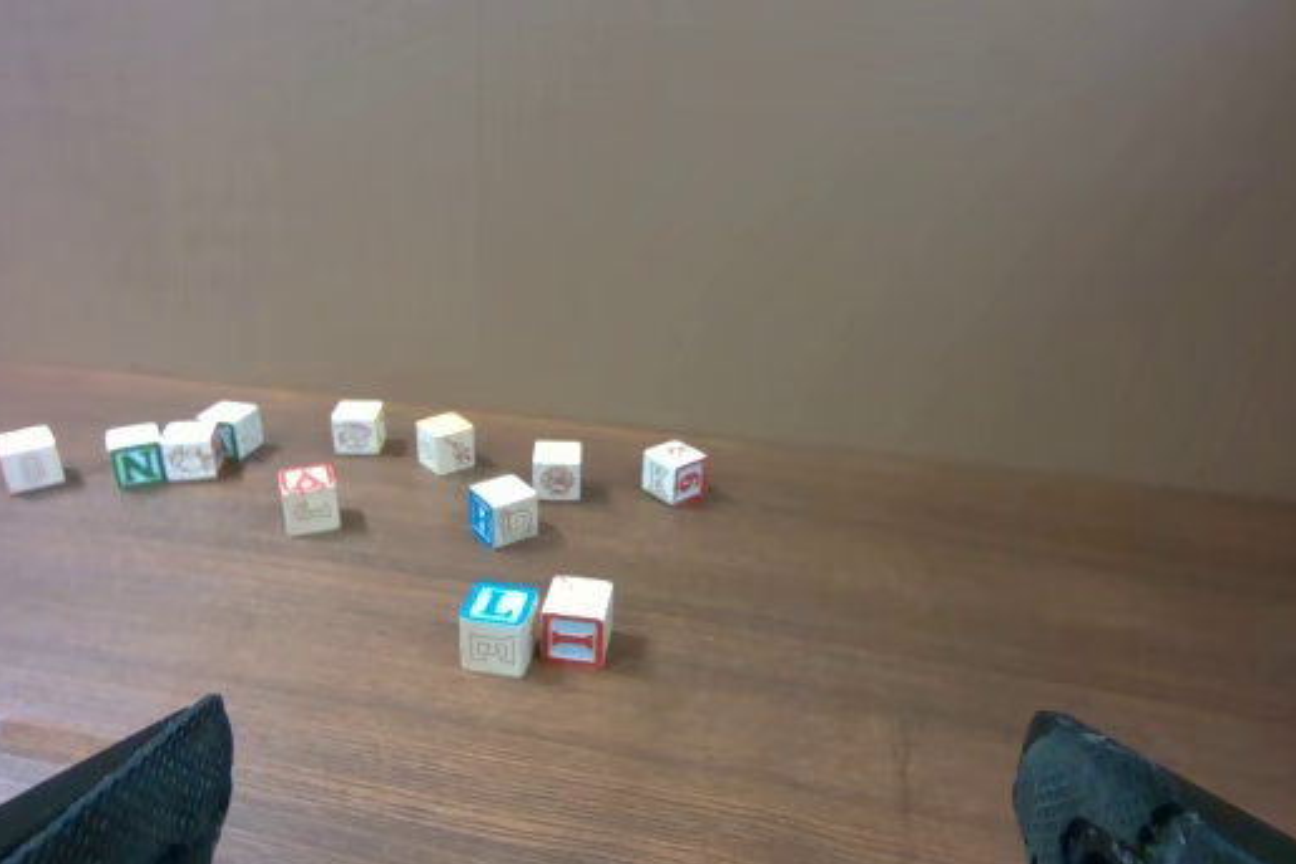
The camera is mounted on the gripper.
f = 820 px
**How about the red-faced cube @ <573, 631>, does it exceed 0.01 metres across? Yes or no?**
yes

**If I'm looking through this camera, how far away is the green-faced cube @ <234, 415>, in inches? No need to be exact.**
22 inches

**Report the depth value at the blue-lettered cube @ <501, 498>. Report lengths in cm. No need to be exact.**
47 centimetres

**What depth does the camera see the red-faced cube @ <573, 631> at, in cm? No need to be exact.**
38 centimetres

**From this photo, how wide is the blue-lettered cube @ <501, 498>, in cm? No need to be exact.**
4 centimetres

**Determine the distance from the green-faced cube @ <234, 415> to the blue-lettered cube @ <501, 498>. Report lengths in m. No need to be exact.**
0.22 metres

